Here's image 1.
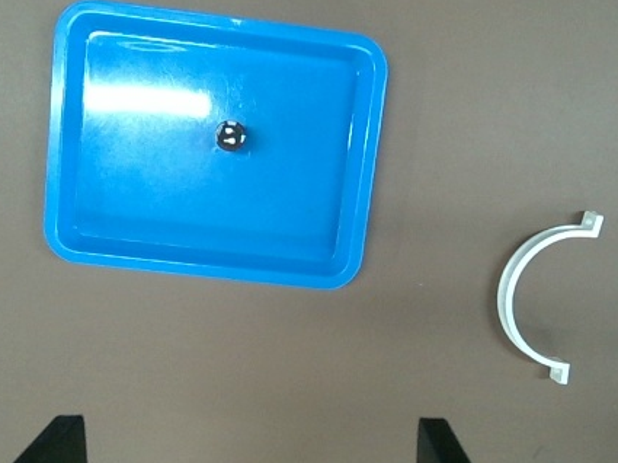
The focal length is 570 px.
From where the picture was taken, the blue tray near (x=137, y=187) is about 60.4 cm away.
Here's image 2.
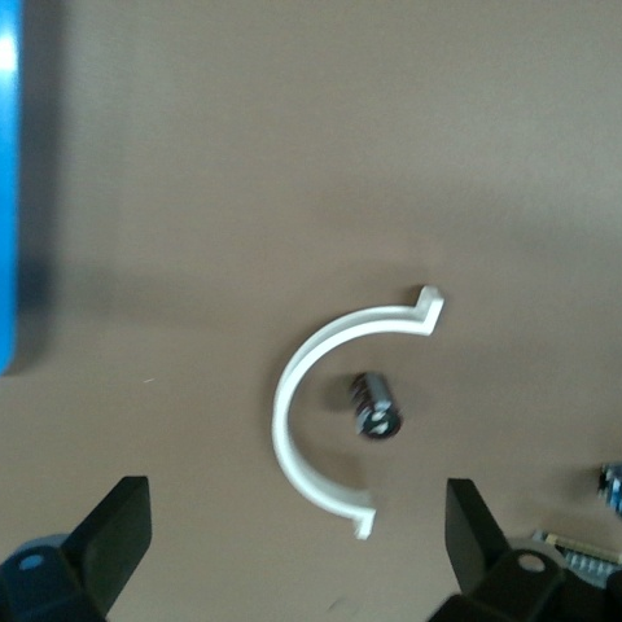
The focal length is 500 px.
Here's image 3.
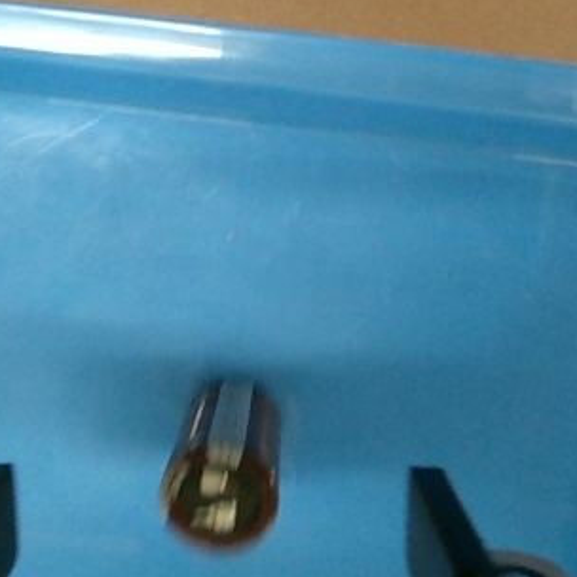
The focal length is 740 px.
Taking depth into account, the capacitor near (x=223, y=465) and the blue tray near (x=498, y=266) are 9.8 cm apart.
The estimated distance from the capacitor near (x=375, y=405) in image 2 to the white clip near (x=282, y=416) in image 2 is 6.6 cm.
